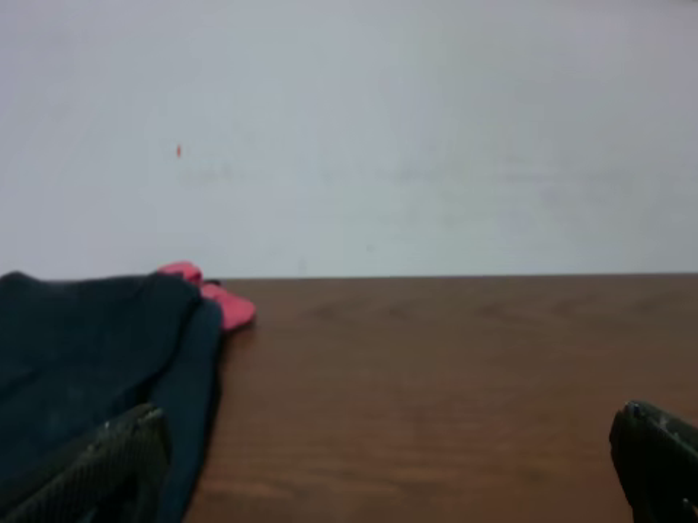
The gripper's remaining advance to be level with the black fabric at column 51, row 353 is 9.2 inches.
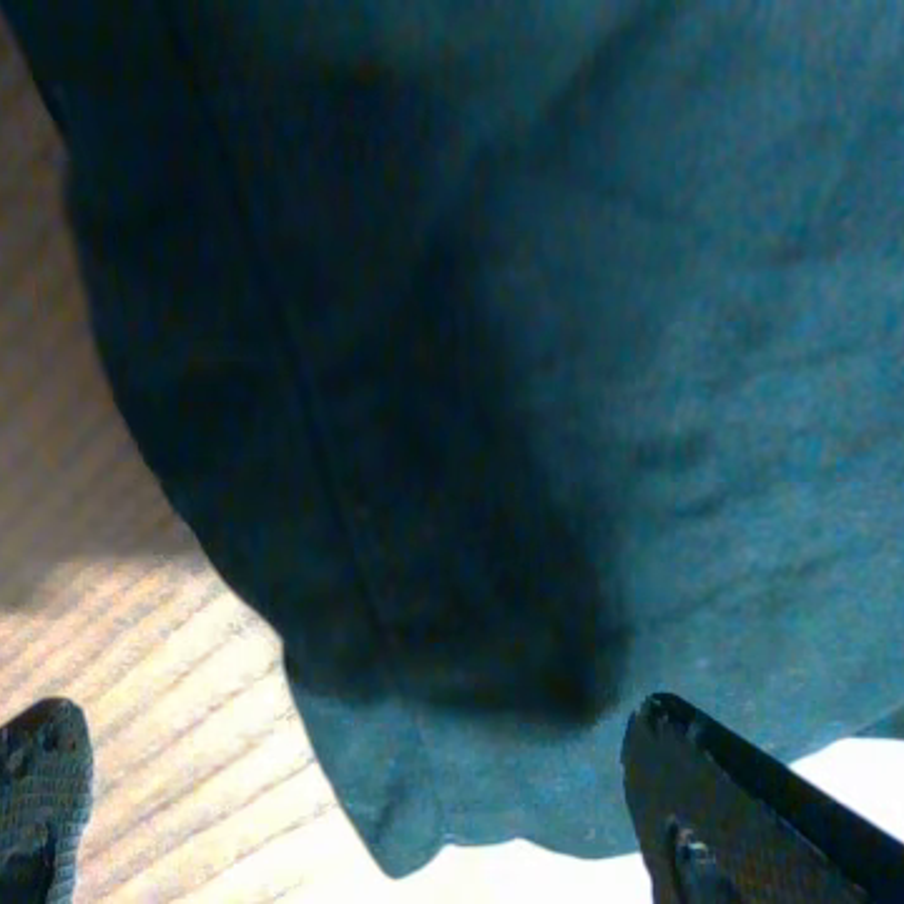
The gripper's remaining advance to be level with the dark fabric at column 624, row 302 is 0.7 inches.
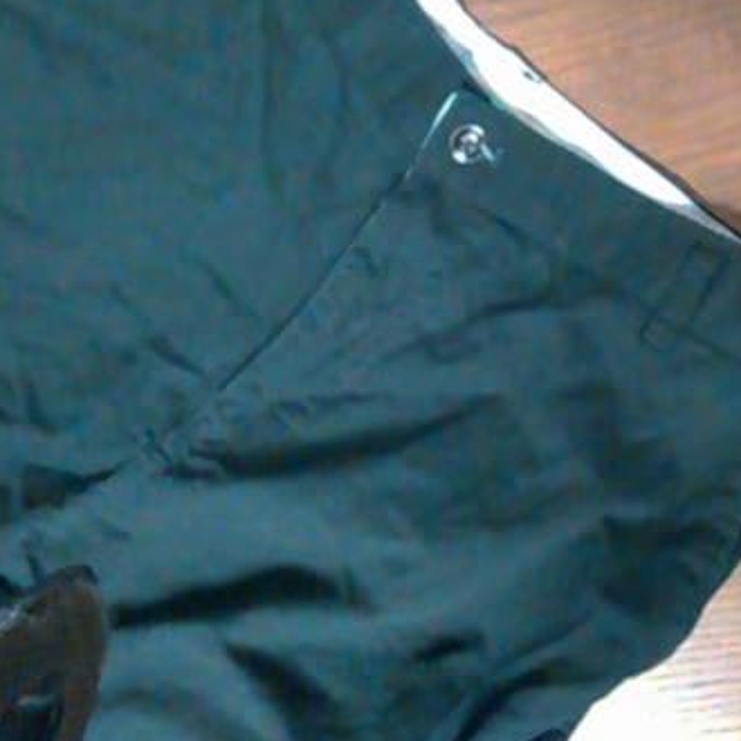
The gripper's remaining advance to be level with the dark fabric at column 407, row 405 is 8.6 inches.
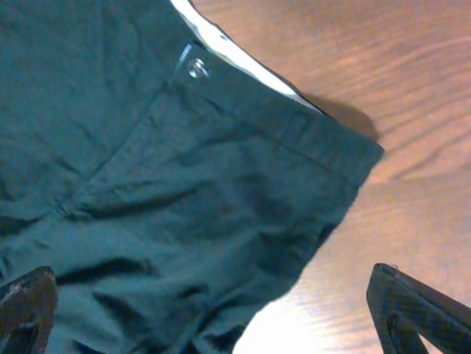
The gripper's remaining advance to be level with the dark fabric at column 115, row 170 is 9.0 inches.
